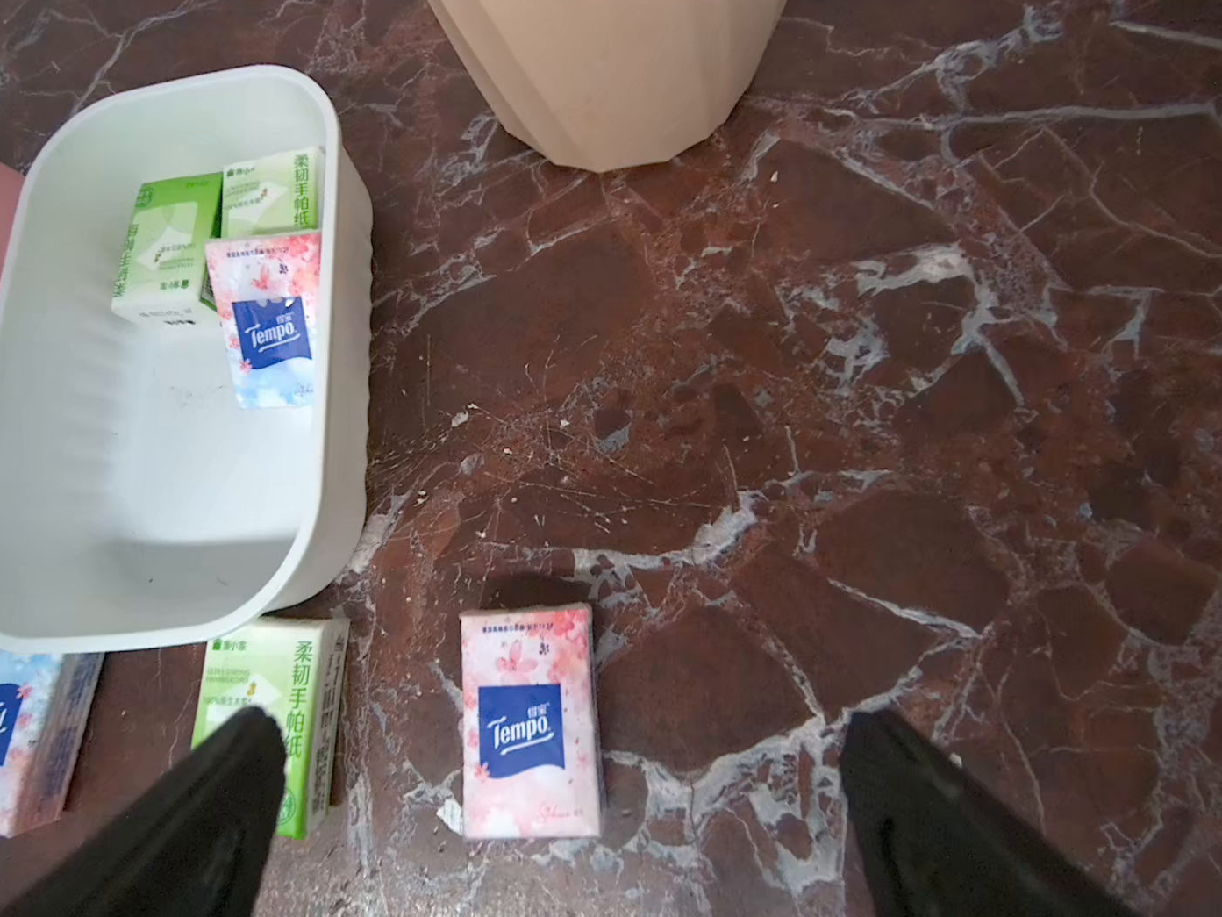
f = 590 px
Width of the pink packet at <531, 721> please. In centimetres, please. 5.2 centimetres
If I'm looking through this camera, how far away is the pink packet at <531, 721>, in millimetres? 225 millimetres
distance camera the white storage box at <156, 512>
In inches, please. 11.8 inches
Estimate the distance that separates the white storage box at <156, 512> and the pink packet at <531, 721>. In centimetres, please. 21.7 centimetres
